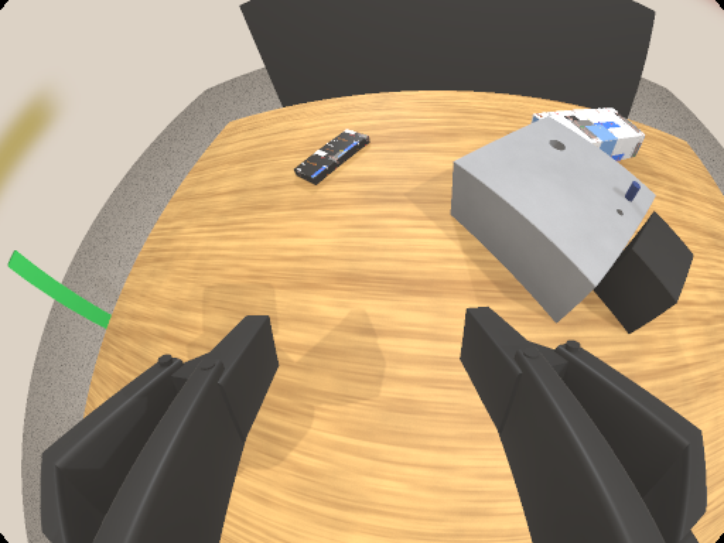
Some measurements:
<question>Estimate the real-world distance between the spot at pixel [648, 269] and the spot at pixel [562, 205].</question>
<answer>7.6 cm</answer>
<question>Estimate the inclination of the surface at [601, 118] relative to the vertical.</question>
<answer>90°</answer>
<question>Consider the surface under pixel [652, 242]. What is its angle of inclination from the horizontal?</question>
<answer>0°</answer>
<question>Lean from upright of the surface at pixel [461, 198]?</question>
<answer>0°</answer>
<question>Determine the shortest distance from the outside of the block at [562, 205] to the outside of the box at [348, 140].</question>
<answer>14.0 cm</answer>
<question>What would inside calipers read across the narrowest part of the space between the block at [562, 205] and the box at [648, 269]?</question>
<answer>0.4 cm</answer>
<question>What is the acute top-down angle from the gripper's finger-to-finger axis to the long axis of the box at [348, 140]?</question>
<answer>46°</answer>
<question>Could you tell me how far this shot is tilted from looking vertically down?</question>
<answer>32°</answer>
